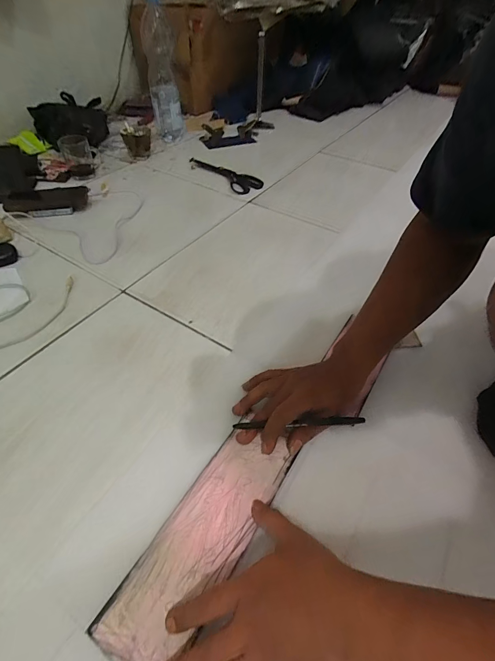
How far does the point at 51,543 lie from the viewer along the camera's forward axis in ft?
1.039

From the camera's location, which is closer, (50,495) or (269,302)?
(50,495)

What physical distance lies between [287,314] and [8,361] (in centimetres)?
41.3

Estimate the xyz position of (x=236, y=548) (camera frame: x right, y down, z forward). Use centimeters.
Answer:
(-1.1, 21.3, 31.7)

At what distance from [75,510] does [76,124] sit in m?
0.987

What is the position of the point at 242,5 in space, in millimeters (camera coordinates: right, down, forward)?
(-16, -1020, 1015)

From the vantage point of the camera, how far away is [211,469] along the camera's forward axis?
14.34 inches

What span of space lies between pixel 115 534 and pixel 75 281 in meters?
0.431

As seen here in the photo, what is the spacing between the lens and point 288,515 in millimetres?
337

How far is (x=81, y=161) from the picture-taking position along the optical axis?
844 millimetres

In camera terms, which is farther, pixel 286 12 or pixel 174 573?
pixel 286 12

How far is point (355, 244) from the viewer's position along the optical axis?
0.641 metres

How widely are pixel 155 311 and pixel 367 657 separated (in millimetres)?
466

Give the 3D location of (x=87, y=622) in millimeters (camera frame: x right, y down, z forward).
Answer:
(-136, 249, 277)

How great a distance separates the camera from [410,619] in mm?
197

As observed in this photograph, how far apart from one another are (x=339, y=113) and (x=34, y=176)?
3.690 feet

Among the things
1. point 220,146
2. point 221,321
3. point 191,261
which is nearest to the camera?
point 221,321

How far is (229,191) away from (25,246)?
0.472 metres

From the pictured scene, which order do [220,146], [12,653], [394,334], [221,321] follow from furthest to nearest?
1. [220,146]
2. [221,321]
3. [394,334]
4. [12,653]

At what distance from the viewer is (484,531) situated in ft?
1.061

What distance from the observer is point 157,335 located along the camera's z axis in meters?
0.503

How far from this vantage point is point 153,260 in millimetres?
618

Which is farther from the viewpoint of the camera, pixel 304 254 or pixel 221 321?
pixel 304 254
